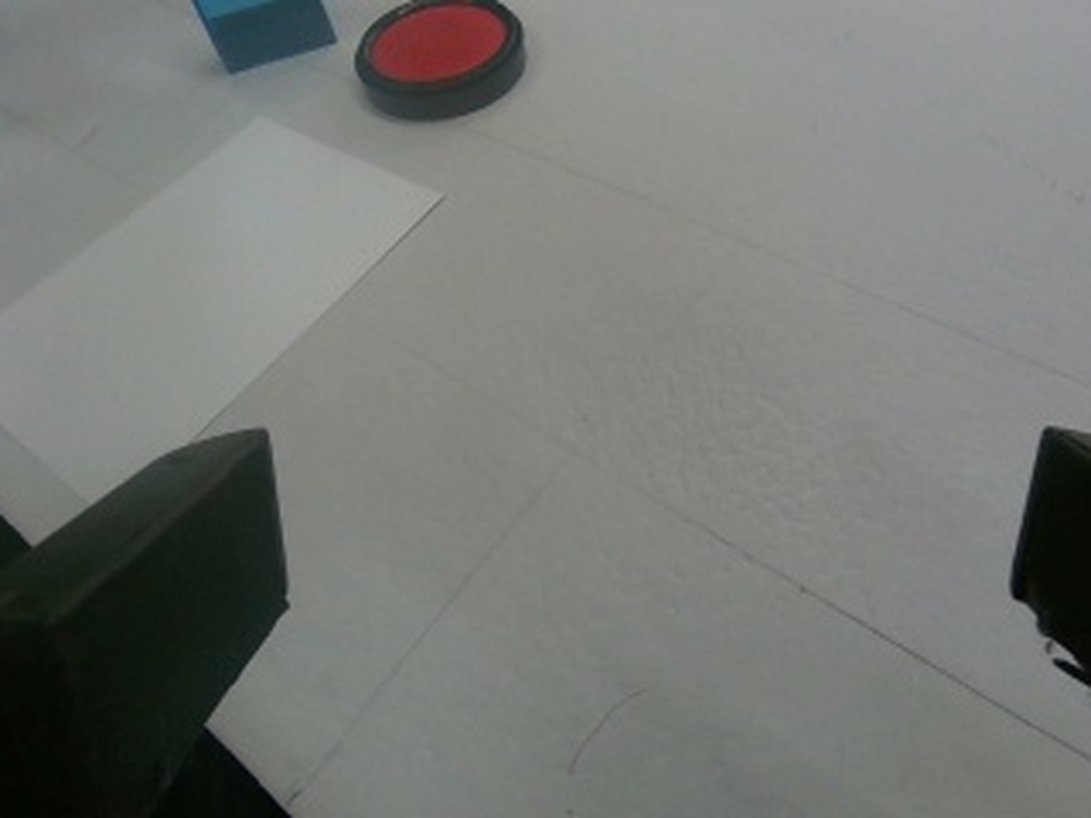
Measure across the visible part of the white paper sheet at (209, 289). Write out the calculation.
Real size ~ 14.6 cm
Edge pixels: (18, 434), (372, 167)
Apparent size = sqrt((372 - 18)**2 + (434 - 167)**2) = 443 px
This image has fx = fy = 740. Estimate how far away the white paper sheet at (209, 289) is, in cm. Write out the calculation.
Depth = focal length * real size / apparent size = 740 * 14.6 / 443 = 24.4 cm
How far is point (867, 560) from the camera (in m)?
0.179
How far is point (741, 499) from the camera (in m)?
0.191
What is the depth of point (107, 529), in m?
0.069
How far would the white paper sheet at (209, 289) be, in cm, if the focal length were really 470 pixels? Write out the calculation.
Depth = focal length * real size / apparent size = 470 * 14.6 / 443 = 15.5 cm
